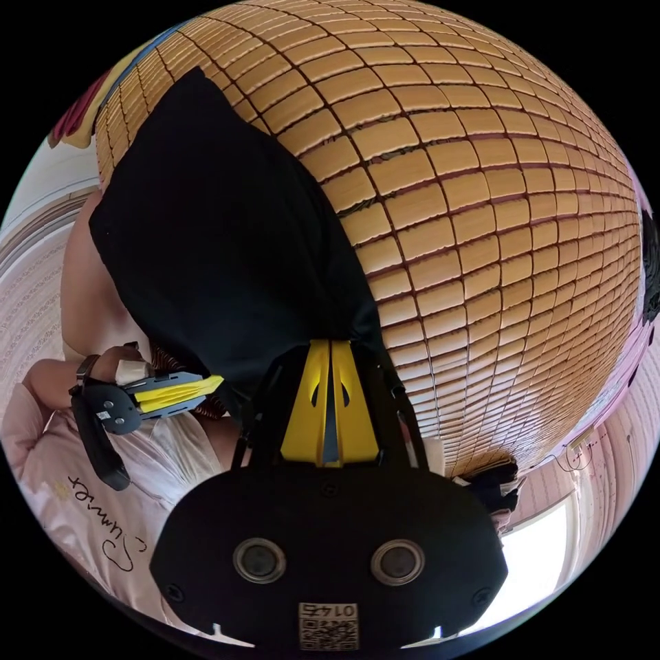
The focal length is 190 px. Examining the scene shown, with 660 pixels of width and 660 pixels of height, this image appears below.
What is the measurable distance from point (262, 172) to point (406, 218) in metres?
0.106

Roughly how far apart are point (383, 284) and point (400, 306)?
0.027 meters

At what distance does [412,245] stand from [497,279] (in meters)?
0.098

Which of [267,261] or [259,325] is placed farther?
[259,325]

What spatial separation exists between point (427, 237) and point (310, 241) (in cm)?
9.0

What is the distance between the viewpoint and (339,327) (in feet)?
0.533

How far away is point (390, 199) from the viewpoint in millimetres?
114

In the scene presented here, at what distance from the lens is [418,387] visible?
0.749 ft

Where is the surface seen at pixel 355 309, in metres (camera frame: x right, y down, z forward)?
(0.020, -0.023, 0.157)

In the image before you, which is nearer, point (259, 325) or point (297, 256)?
point (297, 256)

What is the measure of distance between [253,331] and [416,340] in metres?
0.163

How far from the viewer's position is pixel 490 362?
0.199 metres

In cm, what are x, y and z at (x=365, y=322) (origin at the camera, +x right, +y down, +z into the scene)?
(2.9, -1.3, 16.5)

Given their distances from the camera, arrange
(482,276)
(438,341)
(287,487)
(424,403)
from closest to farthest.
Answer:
(287,487) < (482,276) < (438,341) < (424,403)

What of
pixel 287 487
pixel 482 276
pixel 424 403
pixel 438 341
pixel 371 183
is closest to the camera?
pixel 287 487

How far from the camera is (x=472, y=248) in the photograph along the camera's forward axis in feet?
0.417

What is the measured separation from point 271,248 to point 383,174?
96 mm

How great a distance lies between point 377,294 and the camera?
0.530ft

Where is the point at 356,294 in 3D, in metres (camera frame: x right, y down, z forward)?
(0.019, -0.034, 0.150)

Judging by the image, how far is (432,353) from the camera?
194mm

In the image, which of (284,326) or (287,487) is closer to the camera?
(287,487)

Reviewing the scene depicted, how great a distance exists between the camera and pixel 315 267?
0.137 m

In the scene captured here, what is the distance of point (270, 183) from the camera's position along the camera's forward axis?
10.0cm
